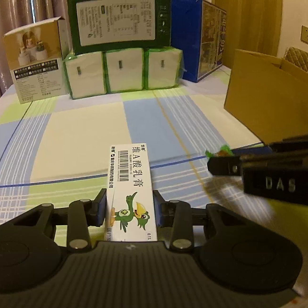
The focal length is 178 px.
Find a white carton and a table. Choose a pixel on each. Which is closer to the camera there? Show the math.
White carton: at (131, 187), depth ≈ 14.3 cm
Table: at (78, 132), depth ≈ 27.7 cm
Comparison: 14.3 < 27.7
Answer: white carton
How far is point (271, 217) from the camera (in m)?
0.15
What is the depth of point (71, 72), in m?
0.32
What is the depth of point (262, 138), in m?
0.24
